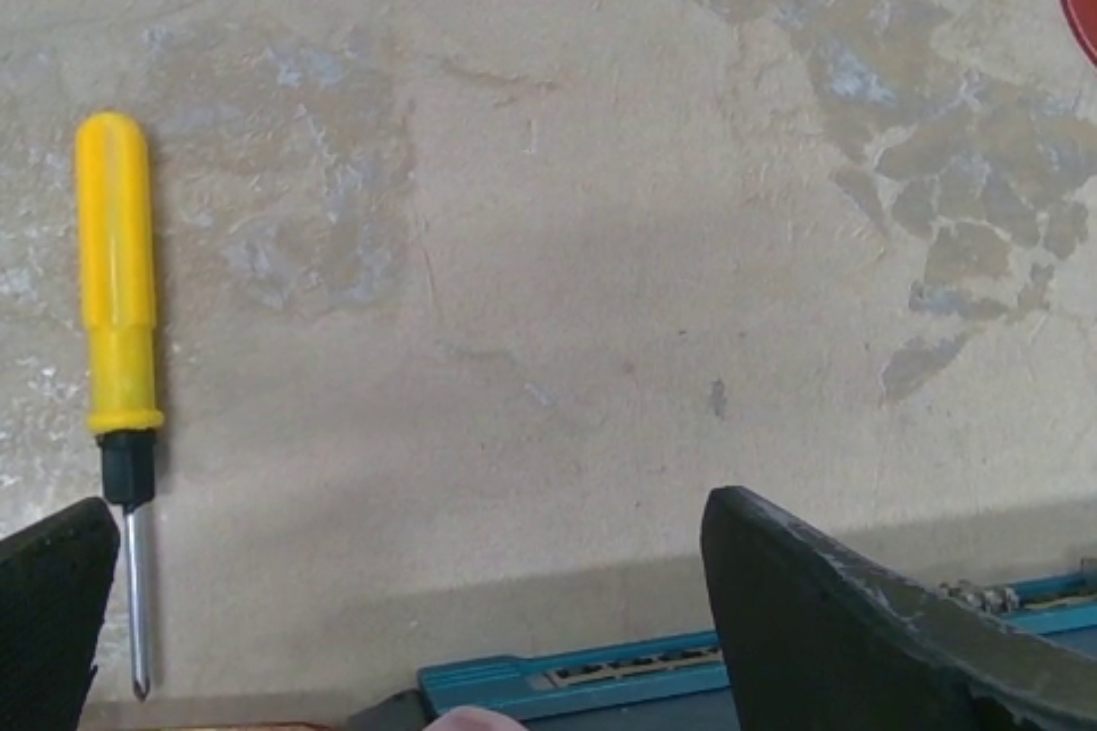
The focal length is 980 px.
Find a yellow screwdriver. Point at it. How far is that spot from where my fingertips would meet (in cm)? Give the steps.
Where the fingertips would meet: pixel (415, 510), depth ~ 14.8 cm
Yellow screwdriver: pixel (114, 155), depth ~ 24.6 cm
Forward = object depth - fingertip depth = 24.6 - 14.8 = 9.8 cm
Right of the fingertips ~ -8.1 cm
Down from the fingertips ~ -7.3 cm
Straight-line distance = sqrt(forward**2 + right**2 + down**2) = sqrt(9.8**2 + (-8.1)**2 + (-7.3)**2) = 14.7 cm
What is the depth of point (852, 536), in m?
0.286
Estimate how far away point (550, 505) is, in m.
0.272
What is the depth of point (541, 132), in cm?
28.0
